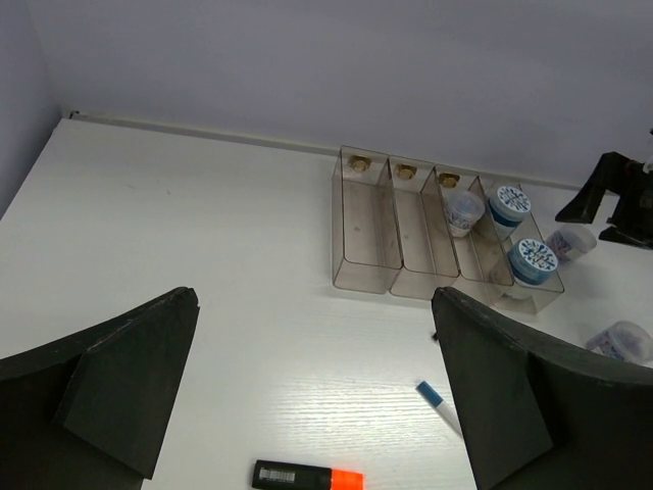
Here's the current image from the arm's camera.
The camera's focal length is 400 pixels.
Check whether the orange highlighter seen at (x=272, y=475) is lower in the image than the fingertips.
Yes.

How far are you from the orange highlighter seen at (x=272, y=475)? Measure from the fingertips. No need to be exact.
Straight-line range from the fingertips to the orange highlighter seen at (x=272, y=475): 29 cm.

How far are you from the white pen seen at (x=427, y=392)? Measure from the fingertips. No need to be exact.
Straight-line range from the fingertips to the white pen seen at (x=427, y=392): 37 cm.

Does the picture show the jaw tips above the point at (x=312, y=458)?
Yes.

